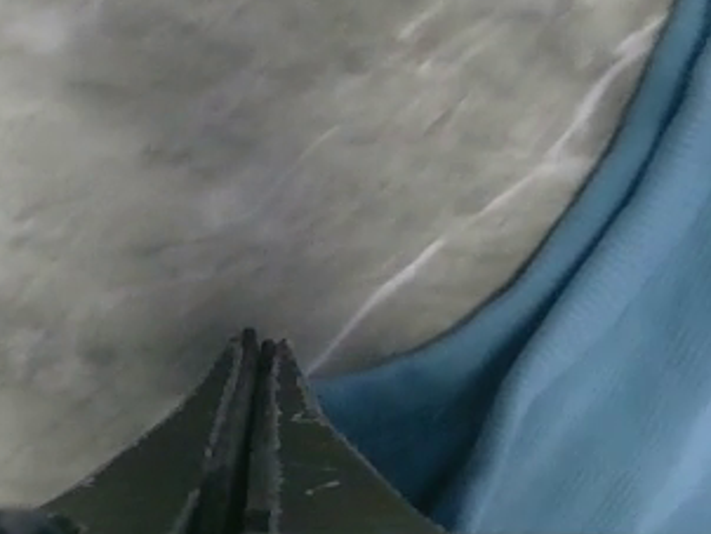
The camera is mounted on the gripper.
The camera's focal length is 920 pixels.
**Distance of the surface at x=156, y=142 from the lens in inches?**
About 5 inches.

**Need depth of the surface at x=450, y=476 from the camera. Answer in inches.**
About 7 inches.

**For this image, determine the depth of the surface at x=500, y=55. Answer in inches.**
About 6 inches.

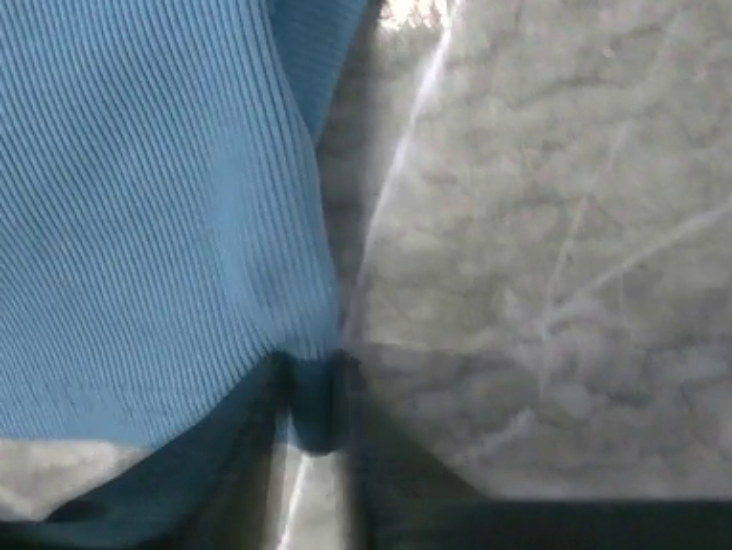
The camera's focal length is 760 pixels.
**Distance of the surface at x=692, y=184 from the lens in inches?**
About 5 inches.

**Need depth of the surface at x=625, y=263 from the camera. Answer in inches.**
About 5 inches.

**For this image, determine the depth of the surface at x=307, y=453. Answer in inches.**
About 6 inches.

